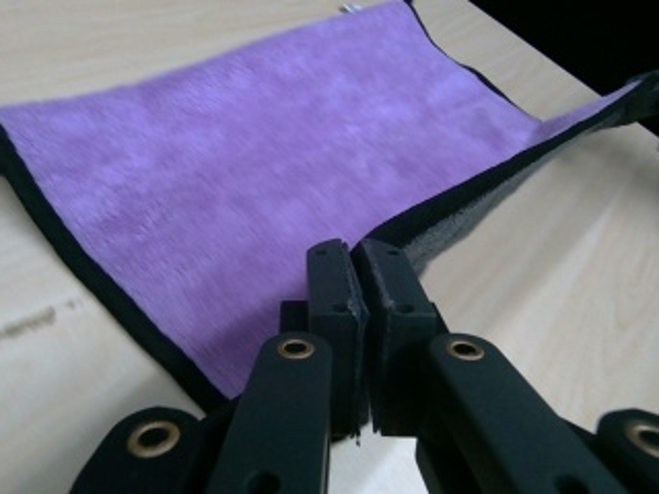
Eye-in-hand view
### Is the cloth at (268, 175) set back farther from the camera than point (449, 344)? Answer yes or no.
Yes.

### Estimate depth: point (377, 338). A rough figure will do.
About 8 cm.

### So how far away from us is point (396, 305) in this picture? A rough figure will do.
About 8 cm.

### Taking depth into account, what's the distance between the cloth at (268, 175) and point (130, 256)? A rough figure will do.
About 9 cm.

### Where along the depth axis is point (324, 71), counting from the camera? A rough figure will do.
About 33 cm.

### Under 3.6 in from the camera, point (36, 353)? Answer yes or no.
No.

